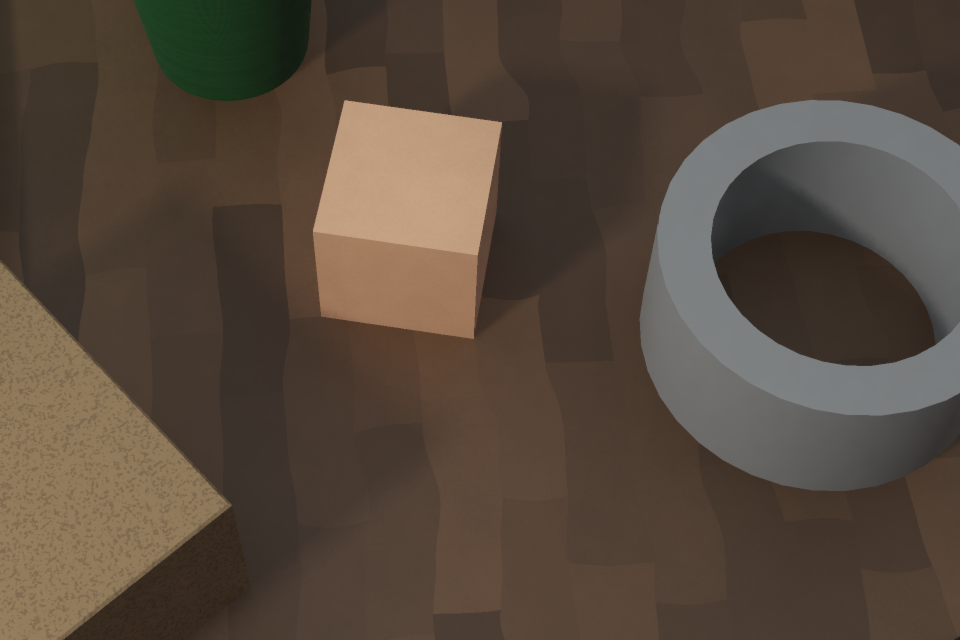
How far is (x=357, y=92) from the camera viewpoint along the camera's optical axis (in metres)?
0.582

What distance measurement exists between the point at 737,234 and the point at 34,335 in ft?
0.713

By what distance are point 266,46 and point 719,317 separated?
0.175 metres

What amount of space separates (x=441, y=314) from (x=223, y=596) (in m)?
0.107

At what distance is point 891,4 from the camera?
60.8 cm

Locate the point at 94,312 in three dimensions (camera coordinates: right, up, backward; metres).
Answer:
(-0.118, 0.002, -0.537)

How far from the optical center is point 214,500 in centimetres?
44.5

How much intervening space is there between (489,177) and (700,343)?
8.0cm

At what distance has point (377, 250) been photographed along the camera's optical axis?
50.1cm

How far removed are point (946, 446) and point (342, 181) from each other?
194mm

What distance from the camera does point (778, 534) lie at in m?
0.505

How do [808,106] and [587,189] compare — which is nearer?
[808,106]

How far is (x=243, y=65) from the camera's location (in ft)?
1.842

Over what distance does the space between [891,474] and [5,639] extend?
0.826ft

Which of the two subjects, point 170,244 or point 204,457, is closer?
point 204,457

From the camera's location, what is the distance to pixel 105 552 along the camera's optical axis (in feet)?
1.433

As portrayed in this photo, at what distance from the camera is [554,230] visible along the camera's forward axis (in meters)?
0.557

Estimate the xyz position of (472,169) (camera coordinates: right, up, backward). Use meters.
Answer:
(-0.002, 0.044, -0.510)

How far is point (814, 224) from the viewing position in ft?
1.823

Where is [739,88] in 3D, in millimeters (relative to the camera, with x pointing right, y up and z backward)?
(87, 78, -587)
